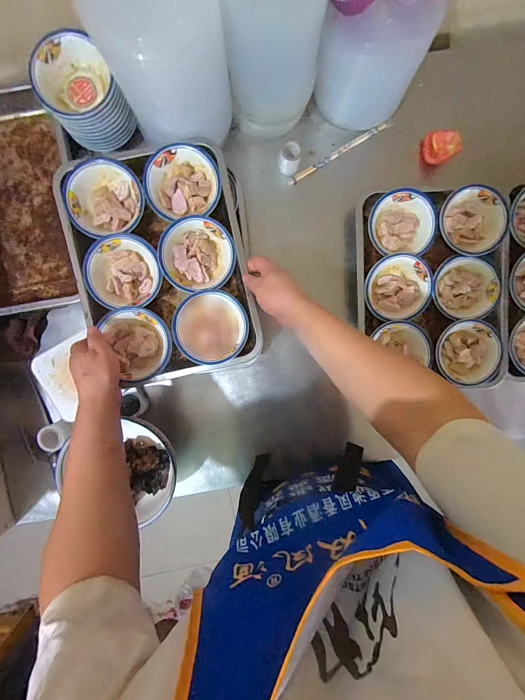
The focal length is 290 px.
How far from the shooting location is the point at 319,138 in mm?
580

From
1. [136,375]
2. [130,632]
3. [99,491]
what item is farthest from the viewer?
[136,375]

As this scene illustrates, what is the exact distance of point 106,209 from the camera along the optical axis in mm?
497

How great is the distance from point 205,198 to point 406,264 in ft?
1.287

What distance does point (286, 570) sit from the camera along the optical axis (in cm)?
26.9

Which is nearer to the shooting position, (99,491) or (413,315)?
(99,491)

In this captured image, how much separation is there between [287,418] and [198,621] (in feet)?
1.278

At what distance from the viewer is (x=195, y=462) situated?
0.608 meters

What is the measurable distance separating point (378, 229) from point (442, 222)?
0.372ft

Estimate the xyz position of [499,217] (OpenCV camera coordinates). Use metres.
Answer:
(0.441, -0.246, 0.543)

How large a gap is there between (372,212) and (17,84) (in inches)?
26.36

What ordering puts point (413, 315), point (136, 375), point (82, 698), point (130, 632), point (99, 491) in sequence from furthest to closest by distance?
point (413, 315) → point (136, 375) → point (99, 491) → point (130, 632) → point (82, 698)

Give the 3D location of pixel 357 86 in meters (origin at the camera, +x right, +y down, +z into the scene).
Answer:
(0.164, -0.454, 0.503)

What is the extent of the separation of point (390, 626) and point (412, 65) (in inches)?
28.70

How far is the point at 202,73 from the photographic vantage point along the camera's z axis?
437 mm

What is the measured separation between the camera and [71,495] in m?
0.350

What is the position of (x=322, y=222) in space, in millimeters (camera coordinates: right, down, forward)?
(122, -260, 594)

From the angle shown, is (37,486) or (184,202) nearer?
(184,202)

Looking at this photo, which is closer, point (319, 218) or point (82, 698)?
point (82, 698)

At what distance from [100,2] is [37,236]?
0.373 m

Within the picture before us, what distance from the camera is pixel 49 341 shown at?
1.909 ft

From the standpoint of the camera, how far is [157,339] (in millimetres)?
523

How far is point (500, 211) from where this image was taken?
54.0cm
